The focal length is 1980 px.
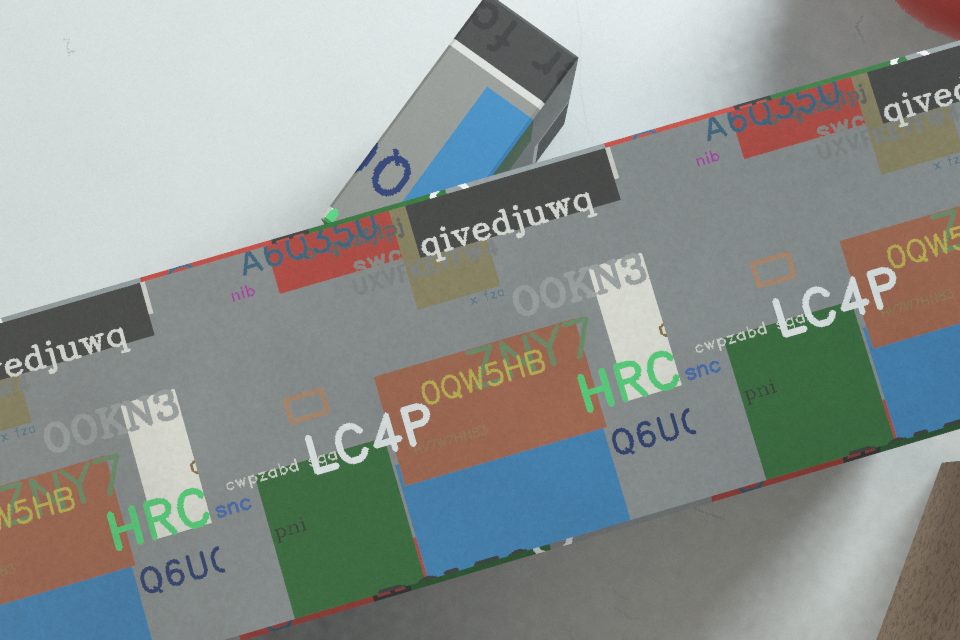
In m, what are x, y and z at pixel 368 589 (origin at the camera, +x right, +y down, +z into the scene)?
(-0.015, 0.036, 0.264)

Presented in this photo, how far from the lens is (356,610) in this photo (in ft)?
1.846

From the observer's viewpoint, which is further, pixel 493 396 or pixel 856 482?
pixel 856 482

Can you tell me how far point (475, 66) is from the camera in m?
0.489

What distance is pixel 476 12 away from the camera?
0.490 m

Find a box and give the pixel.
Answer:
(468, 114)

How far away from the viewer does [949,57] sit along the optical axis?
0.270m

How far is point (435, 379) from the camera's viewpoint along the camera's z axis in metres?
0.266

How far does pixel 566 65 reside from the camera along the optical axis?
48.9 cm

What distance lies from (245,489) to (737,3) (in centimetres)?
35.2

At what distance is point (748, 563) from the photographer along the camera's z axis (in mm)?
564

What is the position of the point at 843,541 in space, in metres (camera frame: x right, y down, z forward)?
(0.104, 0.063, 0.564)

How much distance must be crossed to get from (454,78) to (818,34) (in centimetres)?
14.1

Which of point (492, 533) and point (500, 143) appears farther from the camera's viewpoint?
point (500, 143)

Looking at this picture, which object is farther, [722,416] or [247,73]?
[247,73]

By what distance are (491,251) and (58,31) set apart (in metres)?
0.343

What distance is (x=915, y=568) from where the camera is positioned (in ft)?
1.797

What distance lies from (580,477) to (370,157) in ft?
0.765
